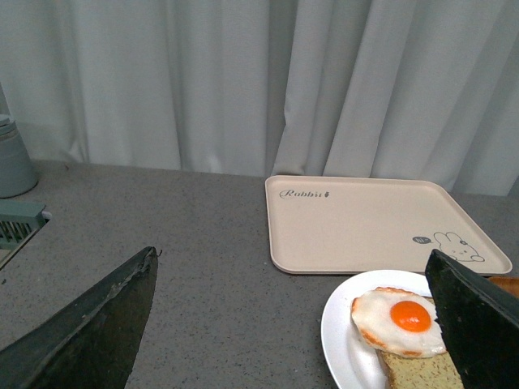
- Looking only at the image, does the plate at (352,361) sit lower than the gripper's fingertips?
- yep
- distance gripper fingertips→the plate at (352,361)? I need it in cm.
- 30.6 cm
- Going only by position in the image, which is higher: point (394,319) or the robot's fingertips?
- the robot's fingertips
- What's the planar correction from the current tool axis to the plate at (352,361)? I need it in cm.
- right: 9.1 cm / down: 26.0 cm
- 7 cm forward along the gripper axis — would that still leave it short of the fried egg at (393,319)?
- yep
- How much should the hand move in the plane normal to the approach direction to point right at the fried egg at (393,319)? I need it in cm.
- right: 14.3 cm / down: 23.6 cm
